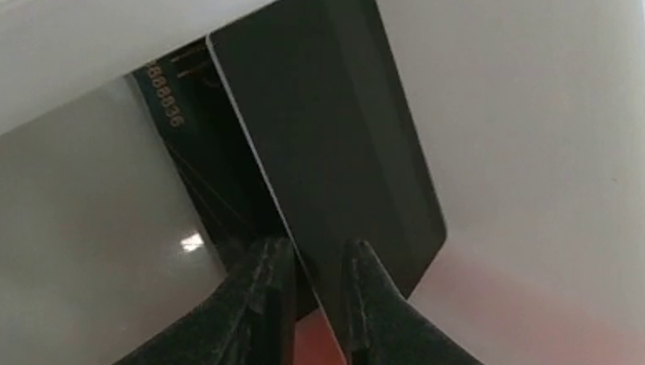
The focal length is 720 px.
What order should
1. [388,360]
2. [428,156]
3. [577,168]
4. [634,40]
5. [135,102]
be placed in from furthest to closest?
[428,156] > [135,102] > [577,168] > [634,40] > [388,360]

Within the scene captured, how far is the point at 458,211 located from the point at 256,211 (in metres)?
0.049

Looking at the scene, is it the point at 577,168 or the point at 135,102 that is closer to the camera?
the point at 577,168

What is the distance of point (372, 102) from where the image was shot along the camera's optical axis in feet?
0.533

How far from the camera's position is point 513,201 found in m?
0.154

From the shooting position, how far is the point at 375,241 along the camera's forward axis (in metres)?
0.171

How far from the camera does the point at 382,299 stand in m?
0.106

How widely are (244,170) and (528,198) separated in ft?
0.204

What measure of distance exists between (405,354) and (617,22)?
0.062m

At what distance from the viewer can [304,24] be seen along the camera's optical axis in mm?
151

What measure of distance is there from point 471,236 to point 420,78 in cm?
4.3

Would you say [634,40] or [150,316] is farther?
[150,316]

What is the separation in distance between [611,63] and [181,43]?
0.072m

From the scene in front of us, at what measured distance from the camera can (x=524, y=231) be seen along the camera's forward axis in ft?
0.512

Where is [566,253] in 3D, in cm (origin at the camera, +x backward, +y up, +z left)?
(-14.7, -1.4, -5.0)

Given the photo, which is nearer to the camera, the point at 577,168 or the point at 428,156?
the point at 577,168

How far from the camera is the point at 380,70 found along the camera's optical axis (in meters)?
0.162

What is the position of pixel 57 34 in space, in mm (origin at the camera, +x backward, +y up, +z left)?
(-68, 14, 25)

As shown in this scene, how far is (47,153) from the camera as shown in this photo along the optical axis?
0.146m

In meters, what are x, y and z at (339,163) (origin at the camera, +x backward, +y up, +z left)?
(-0.162, 0.004, -0.004)

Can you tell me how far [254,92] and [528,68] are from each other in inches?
2.16

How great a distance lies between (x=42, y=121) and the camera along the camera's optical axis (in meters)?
0.144

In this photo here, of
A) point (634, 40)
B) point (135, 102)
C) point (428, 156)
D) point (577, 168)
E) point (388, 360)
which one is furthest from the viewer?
point (428, 156)
